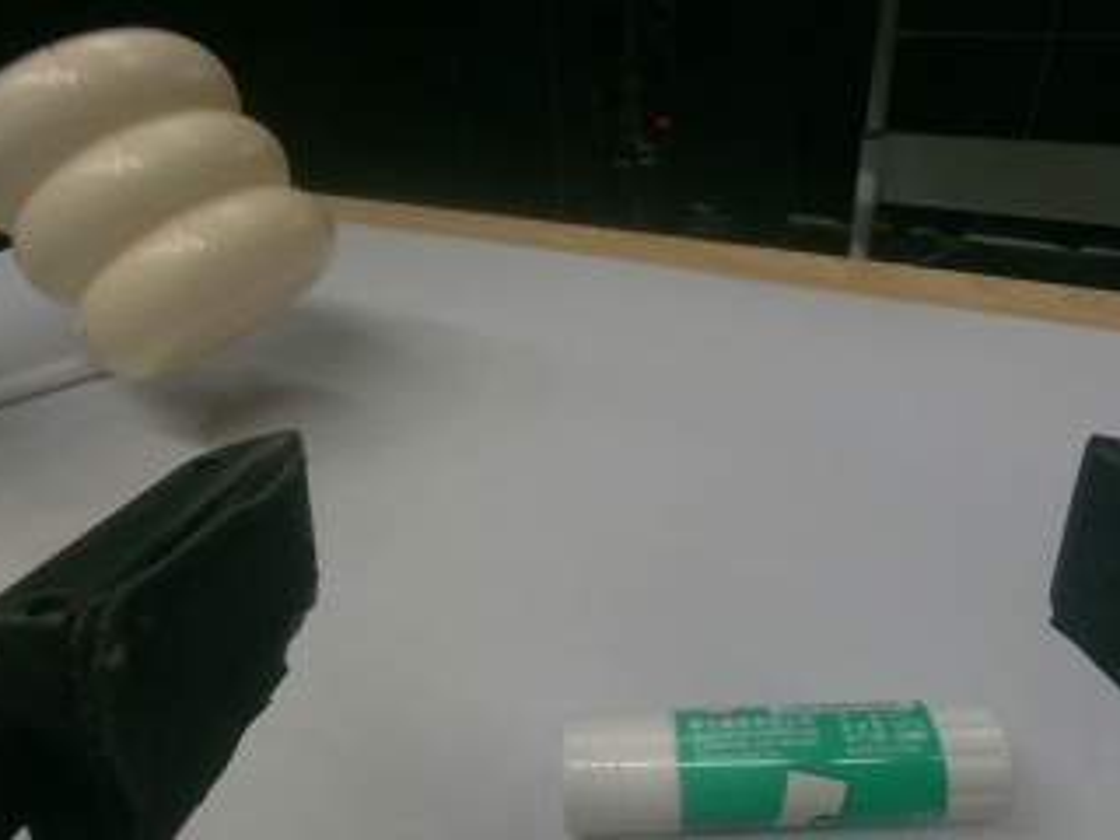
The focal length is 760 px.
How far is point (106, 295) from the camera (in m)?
0.26
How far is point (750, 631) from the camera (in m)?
0.22
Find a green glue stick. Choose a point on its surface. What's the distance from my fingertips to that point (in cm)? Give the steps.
Where the fingertips would meet: at (664, 464), depth ≈ 11.2 cm
Green glue stick: at (824, 764), depth ≈ 16.2 cm
Ahead = object depth - fingertip depth = 16.2 - 11.2 = 5.0 cm
Right of the fingertips ≈ 3.8 cm
Down from the fingertips ≈ 6.7 cm
Distance = √(ahead² + right² + down²) = √(5.0² + 3.8² + 6.7²) = 9.2 cm
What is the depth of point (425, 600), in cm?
24.0
